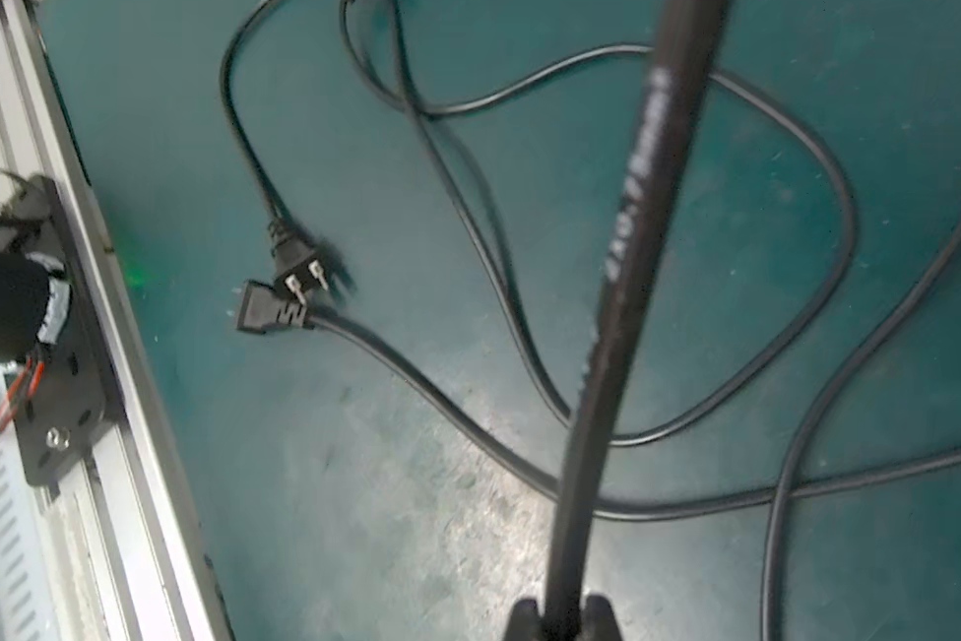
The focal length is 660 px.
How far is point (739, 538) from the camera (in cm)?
24.5
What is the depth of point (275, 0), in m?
0.436
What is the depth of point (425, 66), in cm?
36.8
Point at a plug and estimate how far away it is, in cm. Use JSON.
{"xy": [302, 279], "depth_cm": 34.8}
